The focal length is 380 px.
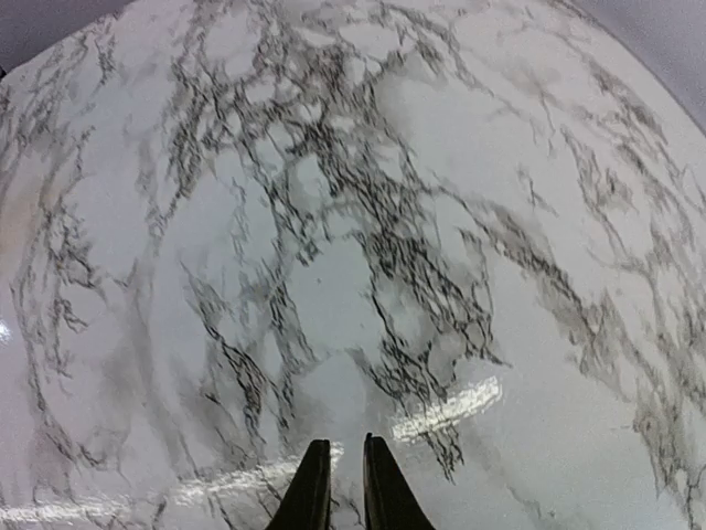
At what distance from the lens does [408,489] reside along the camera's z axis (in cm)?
6.8

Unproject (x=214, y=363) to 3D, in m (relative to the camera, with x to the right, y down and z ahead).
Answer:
(-0.062, 0.049, 0.171)

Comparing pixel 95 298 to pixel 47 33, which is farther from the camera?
pixel 47 33

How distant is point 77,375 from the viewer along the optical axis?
0.17 metres

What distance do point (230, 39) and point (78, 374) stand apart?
0.28 m

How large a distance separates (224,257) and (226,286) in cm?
1.6

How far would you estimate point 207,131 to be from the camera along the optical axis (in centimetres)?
23.1

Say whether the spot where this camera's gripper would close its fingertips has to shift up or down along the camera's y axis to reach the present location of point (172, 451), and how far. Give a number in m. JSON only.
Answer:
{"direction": "down", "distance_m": 0.038}

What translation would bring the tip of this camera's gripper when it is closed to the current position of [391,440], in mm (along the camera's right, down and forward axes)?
(19, 25, 58)

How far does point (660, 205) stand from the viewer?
7.35 inches

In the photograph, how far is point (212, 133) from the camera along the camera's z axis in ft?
0.76

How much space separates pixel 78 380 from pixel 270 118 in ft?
0.65

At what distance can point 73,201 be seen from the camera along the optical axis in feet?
0.72

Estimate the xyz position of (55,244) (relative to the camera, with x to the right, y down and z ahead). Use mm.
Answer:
(-196, -12, 207)

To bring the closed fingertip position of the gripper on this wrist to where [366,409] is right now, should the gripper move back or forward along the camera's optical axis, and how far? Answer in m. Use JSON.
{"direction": "forward", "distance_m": 0.065}

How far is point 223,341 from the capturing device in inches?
6.88

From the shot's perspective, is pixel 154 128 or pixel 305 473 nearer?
pixel 305 473

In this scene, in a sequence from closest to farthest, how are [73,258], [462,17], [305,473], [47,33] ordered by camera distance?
[305,473] < [73,258] < [462,17] < [47,33]

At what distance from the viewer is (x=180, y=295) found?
186 millimetres

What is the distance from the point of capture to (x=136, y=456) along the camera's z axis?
6.02 inches

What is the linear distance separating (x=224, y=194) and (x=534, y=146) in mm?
190

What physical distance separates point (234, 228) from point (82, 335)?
0.11 m

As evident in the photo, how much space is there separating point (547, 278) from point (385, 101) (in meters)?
0.15

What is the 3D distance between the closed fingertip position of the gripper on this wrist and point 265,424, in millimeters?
77

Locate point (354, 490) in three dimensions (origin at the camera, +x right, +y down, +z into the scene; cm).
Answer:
(0.5, 9.8, 14.4)

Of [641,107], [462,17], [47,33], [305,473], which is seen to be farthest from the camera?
[47,33]

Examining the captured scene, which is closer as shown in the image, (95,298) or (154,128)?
(95,298)
